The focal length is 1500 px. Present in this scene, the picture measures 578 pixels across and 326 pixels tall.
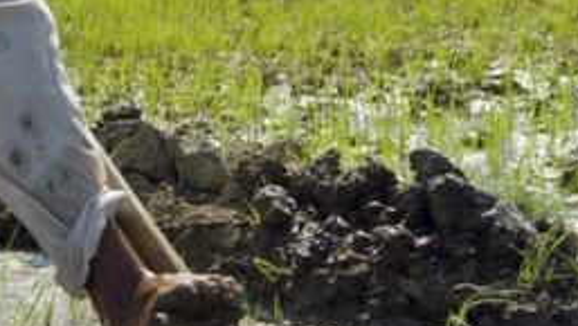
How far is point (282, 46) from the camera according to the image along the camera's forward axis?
6581mm

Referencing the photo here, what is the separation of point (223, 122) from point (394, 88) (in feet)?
2.73

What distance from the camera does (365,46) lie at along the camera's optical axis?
21.4ft

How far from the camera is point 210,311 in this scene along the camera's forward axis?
2.33 m

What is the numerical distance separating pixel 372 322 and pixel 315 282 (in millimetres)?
186

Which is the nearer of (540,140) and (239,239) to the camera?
(239,239)

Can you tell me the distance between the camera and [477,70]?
600 cm

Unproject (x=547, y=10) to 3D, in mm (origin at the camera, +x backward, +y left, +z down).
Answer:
(-7413, -1269, -751)

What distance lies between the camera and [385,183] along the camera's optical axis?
3808 mm

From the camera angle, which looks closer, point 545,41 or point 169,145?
point 169,145

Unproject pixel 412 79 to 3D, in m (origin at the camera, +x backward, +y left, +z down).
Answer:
(-5.91, -0.49, -0.33)

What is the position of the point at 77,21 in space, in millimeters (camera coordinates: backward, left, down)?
(-7236, 1026, -688)

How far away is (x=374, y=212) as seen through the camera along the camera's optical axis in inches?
148

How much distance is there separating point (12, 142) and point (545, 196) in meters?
2.09

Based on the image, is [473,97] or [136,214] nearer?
[136,214]

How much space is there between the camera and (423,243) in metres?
3.53

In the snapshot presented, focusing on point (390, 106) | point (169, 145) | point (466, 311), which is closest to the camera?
point (466, 311)

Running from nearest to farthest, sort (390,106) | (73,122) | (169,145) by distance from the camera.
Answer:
(73,122)
(169,145)
(390,106)

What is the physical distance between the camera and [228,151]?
181 inches

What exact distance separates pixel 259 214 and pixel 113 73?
2.46m

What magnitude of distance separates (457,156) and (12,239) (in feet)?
4.58

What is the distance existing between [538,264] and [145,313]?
4.54ft

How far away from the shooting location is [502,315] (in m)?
3.36
